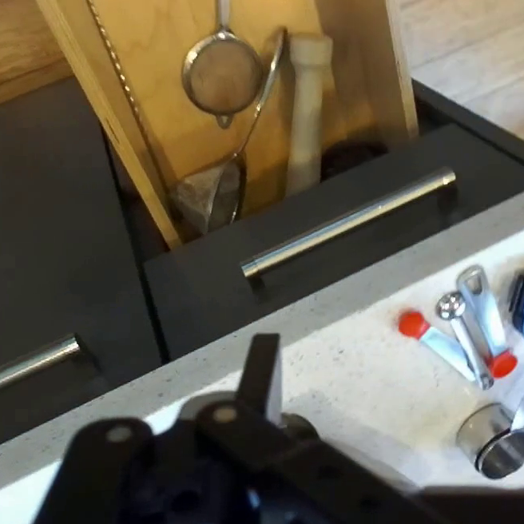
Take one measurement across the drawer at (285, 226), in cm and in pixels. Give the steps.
True size ≈ 32.1 cm
Edge pixels: (150, 292), (493, 126)
Size in the image = sqrt((493 - 150)^2 + (292 - 126)^2) = 381 px
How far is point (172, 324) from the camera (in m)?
0.410
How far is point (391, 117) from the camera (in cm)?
55.9
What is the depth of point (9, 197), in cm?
58.8
